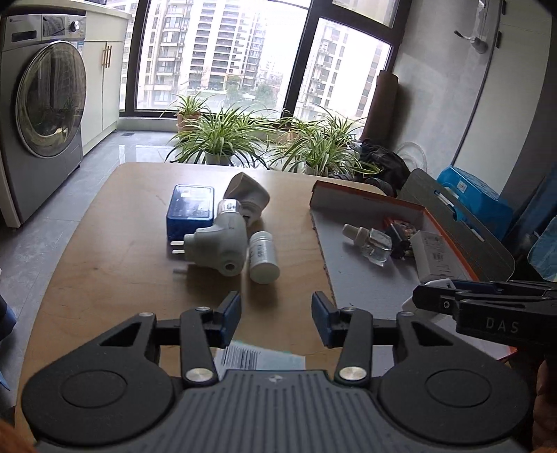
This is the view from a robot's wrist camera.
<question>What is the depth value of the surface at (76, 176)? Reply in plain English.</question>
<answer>The range from the camera to the surface at (76, 176) is 100.8 cm.</answer>
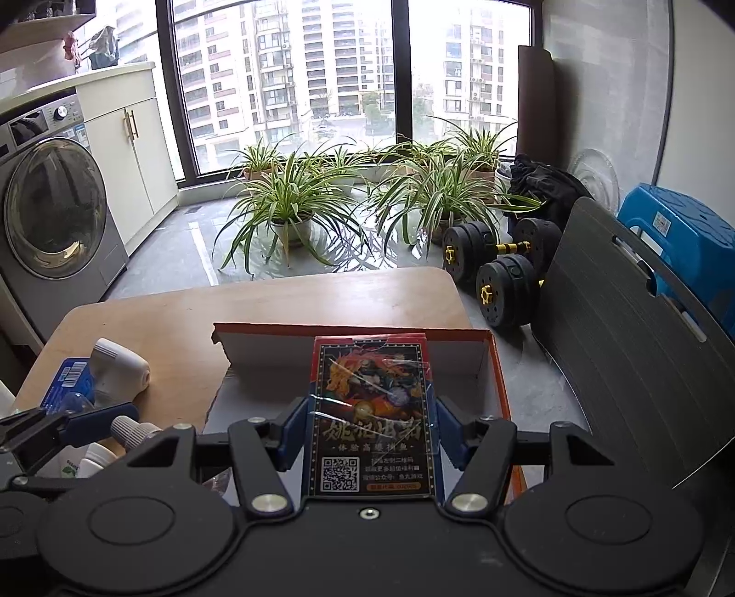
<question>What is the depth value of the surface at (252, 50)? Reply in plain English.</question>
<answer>The range from the camera to the surface at (252, 50) is 124.0 cm.</answer>
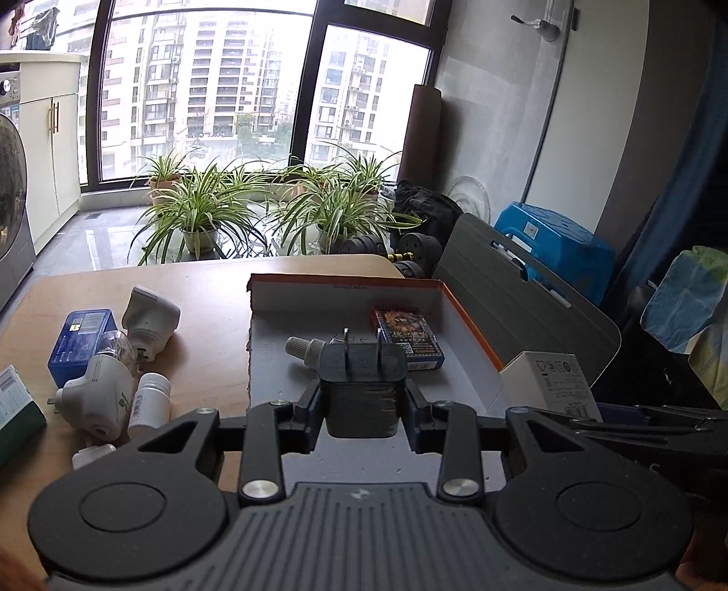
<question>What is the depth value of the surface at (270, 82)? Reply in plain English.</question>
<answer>The range from the camera to the surface at (270, 82) is 146.5 cm.</answer>
